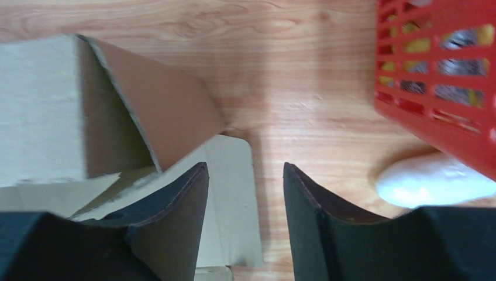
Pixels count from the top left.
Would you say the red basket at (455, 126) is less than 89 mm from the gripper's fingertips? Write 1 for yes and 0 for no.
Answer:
0
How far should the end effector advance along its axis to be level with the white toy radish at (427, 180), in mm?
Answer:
47 mm.
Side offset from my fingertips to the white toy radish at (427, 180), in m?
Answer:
0.188 m right.
